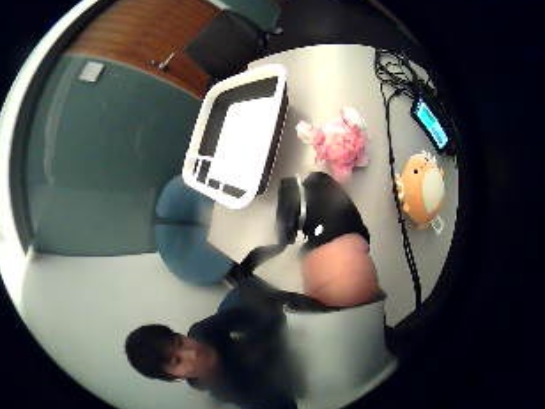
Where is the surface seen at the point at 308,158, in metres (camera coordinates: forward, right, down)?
(0.366, 0.102, -0.123)

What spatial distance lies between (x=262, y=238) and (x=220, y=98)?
0.52 meters

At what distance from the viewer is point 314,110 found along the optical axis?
0.35 m

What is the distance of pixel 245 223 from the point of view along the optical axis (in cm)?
44.2

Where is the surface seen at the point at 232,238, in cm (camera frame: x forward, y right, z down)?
(46.1, -13.5, 12.0)

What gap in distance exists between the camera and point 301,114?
369 millimetres

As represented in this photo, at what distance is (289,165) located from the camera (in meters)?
0.39

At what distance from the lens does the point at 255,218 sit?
42.6 centimetres

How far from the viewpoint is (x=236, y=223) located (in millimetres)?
455

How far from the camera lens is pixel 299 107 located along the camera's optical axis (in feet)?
1.22

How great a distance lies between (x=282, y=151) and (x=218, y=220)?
0.33 m

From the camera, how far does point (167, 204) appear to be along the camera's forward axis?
0.91 m

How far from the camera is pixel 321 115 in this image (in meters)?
0.35

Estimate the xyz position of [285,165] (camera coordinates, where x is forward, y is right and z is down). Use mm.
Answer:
(390, 41, -111)
